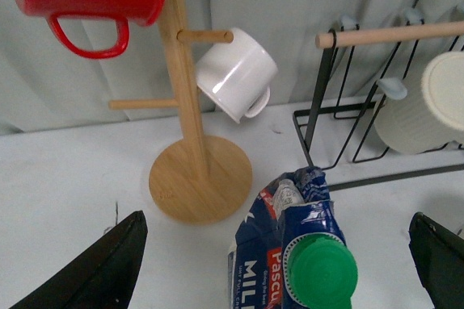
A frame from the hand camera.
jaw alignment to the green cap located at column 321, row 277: 0.02 m right, then 0.04 m down
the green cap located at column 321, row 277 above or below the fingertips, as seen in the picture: below
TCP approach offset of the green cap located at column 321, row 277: 0.01 m
